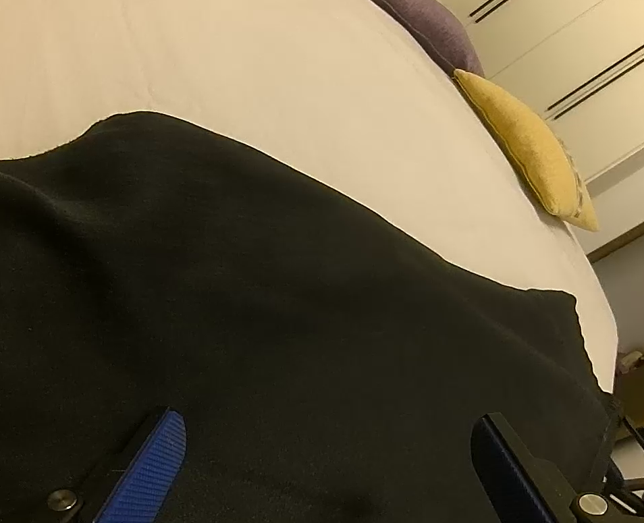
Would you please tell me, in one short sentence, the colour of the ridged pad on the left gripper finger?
The ridged pad is blue.

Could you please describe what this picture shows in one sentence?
A large black cloth is spread over a pale, bed-like surface with a purple and a yellow cushion at its far edge, and two gripper fingers are visible at the bottom.

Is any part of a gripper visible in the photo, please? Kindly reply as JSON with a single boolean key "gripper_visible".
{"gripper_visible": true}

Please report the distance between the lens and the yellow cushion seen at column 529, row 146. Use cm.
76.9

